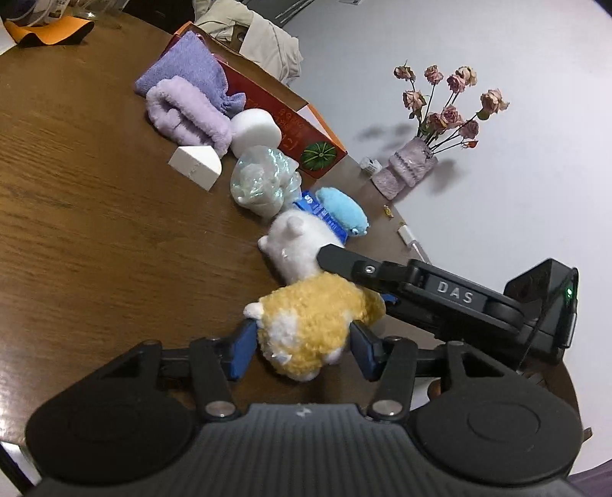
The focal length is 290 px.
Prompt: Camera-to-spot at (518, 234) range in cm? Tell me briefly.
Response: Looks like 69.4 cm.

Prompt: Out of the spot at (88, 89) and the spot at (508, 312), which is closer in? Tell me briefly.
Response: I'd say the spot at (508, 312).

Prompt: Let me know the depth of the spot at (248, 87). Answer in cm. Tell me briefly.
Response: About 31.5 cm.

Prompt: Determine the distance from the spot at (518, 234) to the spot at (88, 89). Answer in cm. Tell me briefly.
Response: About 100.4 cm.

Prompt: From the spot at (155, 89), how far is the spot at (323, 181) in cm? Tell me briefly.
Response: Looks like 34.6 cm.

